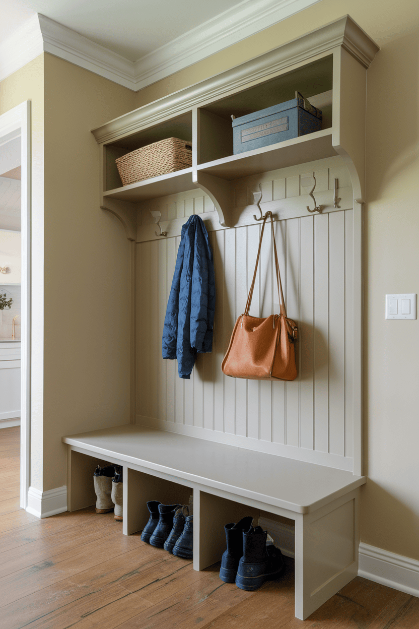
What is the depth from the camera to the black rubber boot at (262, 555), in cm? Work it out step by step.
Opposite edges: (257, 526), (257, 588)
True size across the view ≈ 24.0 cm
Apparent size = 588 - 526 = 62 px
Focal length ≈ 480 px
Depth = focal length · true size / apparent size = 480 · 24.0 / 62 = 185.8 cm
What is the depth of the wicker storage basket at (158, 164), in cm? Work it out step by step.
Opposite edges: (118, 170), (192, 148)
True size across the view ≈ 38.9 cm
Apparent size = √((192 - 118)² + (170 - 148)²) = 77 px
Depth = focal length · true size / apparent size = 480 · 38.9 / 77 = 242.5 cm
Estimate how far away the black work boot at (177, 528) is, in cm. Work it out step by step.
Opposite edges: (184, 504), (167, 551)
True size across the view ≈ 21.7 cm
Apparent size = √((184 - 167)² + (551 - 504)²) = 50 px
Depth = focal length · true size / apparent size = 480 · 21.7 / 50 = 208.3 cm
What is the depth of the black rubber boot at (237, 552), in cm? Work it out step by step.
Opposite edges: (245, 516), (226, 582)
True size across the view ≈ 26.9 cm
Apparent size = √((245 - 226)² + (582 - 516)²) = 69 px
Depth = focal length · true size / apparent size = 480 · 26.9 / 69 = 187.1 cm
